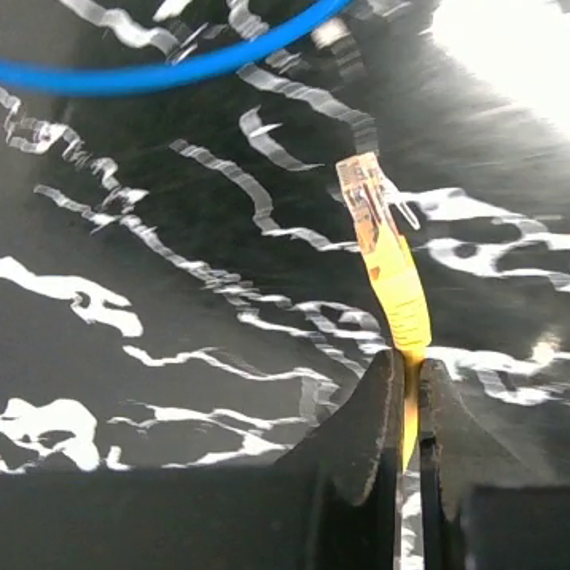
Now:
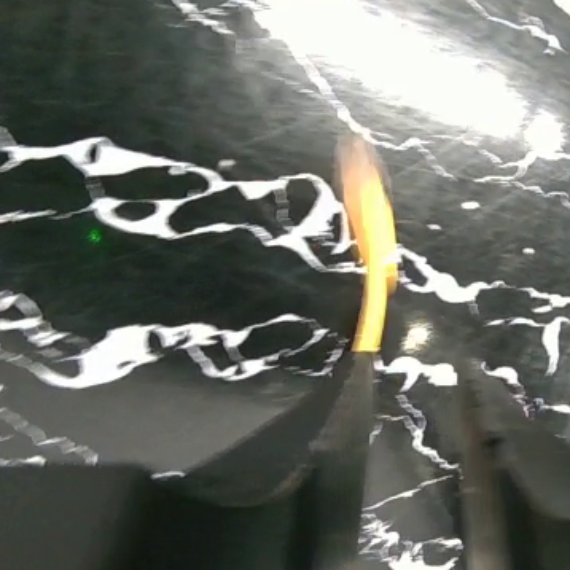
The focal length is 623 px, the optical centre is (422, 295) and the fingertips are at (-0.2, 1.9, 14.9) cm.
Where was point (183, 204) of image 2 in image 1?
[502, 249]
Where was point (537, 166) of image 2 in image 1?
out of view
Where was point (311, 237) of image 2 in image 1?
out of view
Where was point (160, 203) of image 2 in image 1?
[482, 246]
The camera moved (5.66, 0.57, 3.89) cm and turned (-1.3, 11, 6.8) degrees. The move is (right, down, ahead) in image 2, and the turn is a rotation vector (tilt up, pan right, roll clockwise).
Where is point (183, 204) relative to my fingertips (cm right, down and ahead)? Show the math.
In image 1: (502, 249)
Lens distortion: small
Without the rotation = (502, 249) rotated by (1.3, -11, -6.8) degrees = (375, 233)
Parallax in x = 375 - 183 = 192 px
Pixels from centre = 375 - 422 = -47 px
Depth = (focal length * move right - pixels from centre * move ahead) / parallax = (623 * 5.66 - (-47) * 3.89) / 192 = (3526.18 - (-182.83)) / 192 = 3709.01 / 192 = 19.3 cm
Right of the camera = (x - centre x) * depth / focal length = (183 - 422) * 19.3 / 623 = -7.4 cm
Down from the camera = (y - centre y) * depth / focal length = (204 - 295) * 19.3 / 623 = -2.8 cm
Offset = (right, down, depth) - fingertips = (-7.4, -2.8, 19.3) - (-0.2, 1.9, 14.9) = (-7.2, -4.7, 4.4) cm
Would the fingertips close on that exact spot? no
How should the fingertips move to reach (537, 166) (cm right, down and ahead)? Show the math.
In image 1: out of view, so can't triangulate
Depth by eye: about 22.6 cm
Right of the camera = (x - centre x) * depth / focal length = (537 - 422) * 22.6 / 623 = 4.2 cm
Down from the camera = (y - centre y) * depth / focal length = (166 - 295) * 22.6 / 623 = -4.7 cm
Offset = (right, down, depth) - fingertips = (4.2, -4.7, 22.6) - (-0.2, 1.9, 14.9) = (4.4, -6.6, 7.7) cm
Would the fingertips close on that exact spot? no
